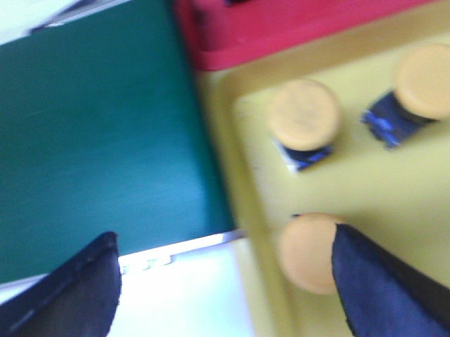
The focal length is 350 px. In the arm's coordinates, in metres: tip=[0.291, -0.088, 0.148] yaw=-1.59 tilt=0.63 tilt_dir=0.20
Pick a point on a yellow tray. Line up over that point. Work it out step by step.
Yellow tray: at (391, 193)
Spot straight below the gripper: (258, 251)
Gap right in the picture ≈ 0.090 m
Gap up in the picture ≈ 0.038 m
Picture right, in the arm's axes = (cos(yaw), sin(yaw)) = (cos(-1.59), sin(-1.59)) = (-0.019, -1.000)
Picture up, in the arm's axes = (-sin(yaw), cos(yaw)) = (1.000, -0.019)
Move = gap right × picture right + gap up × picture up = 0.090 × (-0.019, -1.000) + 0.038 × (1.000, -0.019) = (0.036, -0.091) m
Target = tip + move = (0.291, -0.088) + (0.036, -0.091) = (0.327, -0.179) m
Length of the move = √(0.036² + (-0.091)²) = 0.098 m
Lined up already (within 0.02 m)? 0.098 ≥ 0.02, so no
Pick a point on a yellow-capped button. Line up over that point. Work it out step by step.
Yellow-capped button: at (306, 239)
Spot straight below the gripper: (258, 251)
Gap right in the picture ≈ 0.028 m
Gap up in the picture ≈ 0.007 m
Picture right, in the arm's axes = (cos(yaw), sin(yaw)) = (cos(-1.59), sin(-1.59)) = (-0.019, -1.000)
Picture up, in the arm's axes = (-sin(yaw), cos(yaw)) = (1.000, -0.019)
Move = gap right × picture right + gap up × picture up = 0.028 × (-0.019, -1.000) + 0.007 × (1.000, -0.019) = (0.006, -0.028) m
Target = tip + move = (0.291, -0.088) + (0.006, -0.028) = (0.297, -0.116) m
Length of the move = √(0.006² + (-0.028)²) = 0.029 m
Lined up already (within 0.02 m)? 0.029 ≥ 0.02, so no
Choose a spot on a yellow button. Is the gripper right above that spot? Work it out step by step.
Yellow button: at (422, 76)
Spot straight below the gripper: (258, 251)
Gap right in the picture ≈ 0.089 m
Gap up in the picture ≈ 0.083 m
Picture right, in the arm's axes = (cos(yaw), sin(yaw)) = (cos(-1.59), sin(-1.59)) = (-0.019, -1.000)
Picture up, in the arm's axes = (-sin(yaw), cos(yaw)) = (1.000, -0.019)
Move = gap right × picture right + gap up × picture up = 0.089 × (-0.019, -1.000) + 0.083 × (1.000, -0.019) = (0.081, -0.091) m
Target = tip + move = (0.291, -0.088) + (0.081, -0.091) = (0.372, -0.179) m
Length of the move = √(0.081² + (-0.091)²) = 0.122 m
Lined up (within 0.02 m)? 0.122 ≥ 0.02, so no
